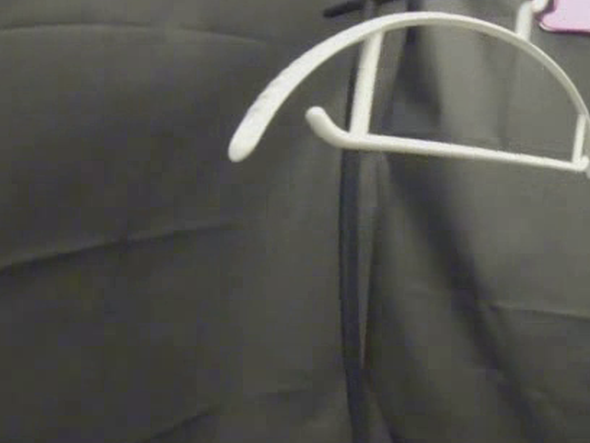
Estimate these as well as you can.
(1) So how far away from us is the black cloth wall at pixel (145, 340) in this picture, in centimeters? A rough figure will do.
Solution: 80 centimeters
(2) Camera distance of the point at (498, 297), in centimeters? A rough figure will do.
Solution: 90 centimeters
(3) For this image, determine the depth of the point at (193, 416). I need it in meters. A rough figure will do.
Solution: 0.85 meters
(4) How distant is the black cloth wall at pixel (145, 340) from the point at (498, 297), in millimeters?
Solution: 727 millimeters
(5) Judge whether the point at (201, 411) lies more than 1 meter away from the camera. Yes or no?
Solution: no
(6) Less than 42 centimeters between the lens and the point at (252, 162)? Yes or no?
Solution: no
